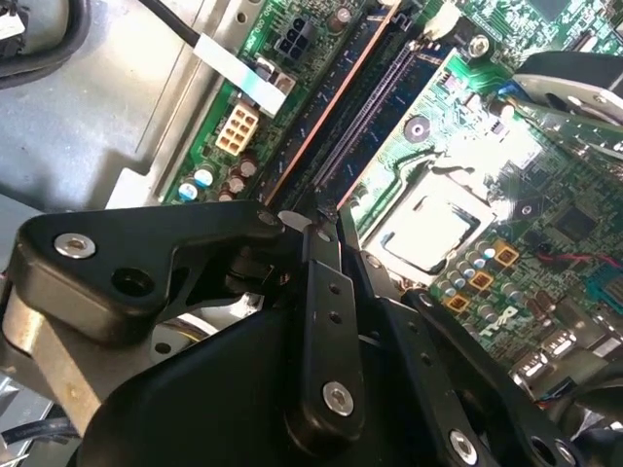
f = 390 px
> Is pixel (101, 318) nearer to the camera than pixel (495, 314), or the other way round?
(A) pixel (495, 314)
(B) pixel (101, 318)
B
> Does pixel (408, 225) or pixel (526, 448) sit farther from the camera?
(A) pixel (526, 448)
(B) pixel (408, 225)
B
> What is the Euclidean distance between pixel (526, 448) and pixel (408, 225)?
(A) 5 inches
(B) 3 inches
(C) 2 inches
A
